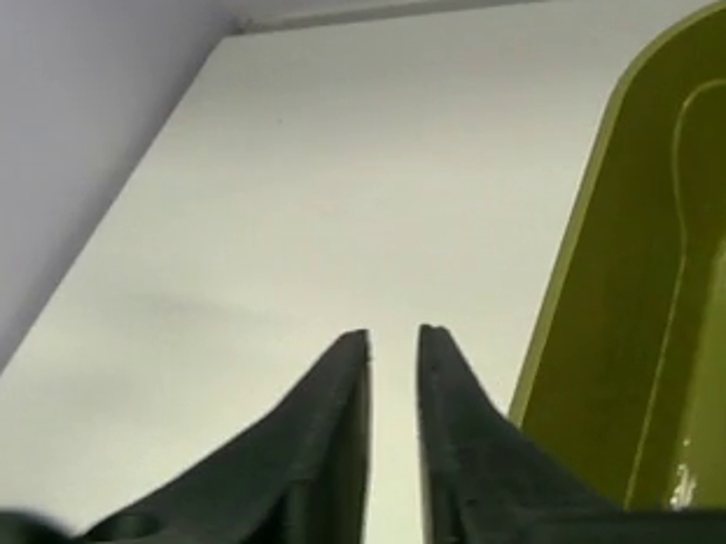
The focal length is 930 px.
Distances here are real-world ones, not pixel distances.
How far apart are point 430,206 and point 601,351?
319 mm

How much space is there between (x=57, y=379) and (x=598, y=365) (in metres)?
0.575

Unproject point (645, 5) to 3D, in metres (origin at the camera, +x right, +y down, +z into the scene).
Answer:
(0.233, -0.220, 0.737)

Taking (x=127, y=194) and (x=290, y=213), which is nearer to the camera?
(x=290, y=213)

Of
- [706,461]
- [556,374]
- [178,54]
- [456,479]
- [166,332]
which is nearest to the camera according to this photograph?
[456,479]

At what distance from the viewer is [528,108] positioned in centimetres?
73.7

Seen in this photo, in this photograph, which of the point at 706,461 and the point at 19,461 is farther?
the point at 19,461

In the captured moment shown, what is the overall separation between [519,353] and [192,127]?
0.529m

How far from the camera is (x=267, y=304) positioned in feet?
2.503

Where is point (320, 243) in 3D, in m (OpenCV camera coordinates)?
(-0.034, -0.024, 0.773)

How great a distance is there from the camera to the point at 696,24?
1.488 ft

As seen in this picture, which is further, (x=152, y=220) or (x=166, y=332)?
(x=152, y=220)

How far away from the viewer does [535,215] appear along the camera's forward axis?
2.183ft

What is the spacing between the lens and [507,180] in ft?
2.300

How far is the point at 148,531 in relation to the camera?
73mm

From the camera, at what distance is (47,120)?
94.3 cm

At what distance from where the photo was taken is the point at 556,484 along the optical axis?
84 millimetres

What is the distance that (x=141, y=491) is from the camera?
2.337 ft

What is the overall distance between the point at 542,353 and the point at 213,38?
79.5cm

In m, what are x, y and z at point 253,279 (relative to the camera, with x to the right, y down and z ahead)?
(-0.091, 0.005, 0.791)

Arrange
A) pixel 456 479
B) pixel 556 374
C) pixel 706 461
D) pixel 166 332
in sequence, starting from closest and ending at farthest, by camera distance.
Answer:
pixel 456 479
pixel 556 374
pixel 706 461
pixel 166 332

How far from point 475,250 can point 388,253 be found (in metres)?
0.078

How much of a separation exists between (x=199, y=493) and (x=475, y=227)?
617 mm
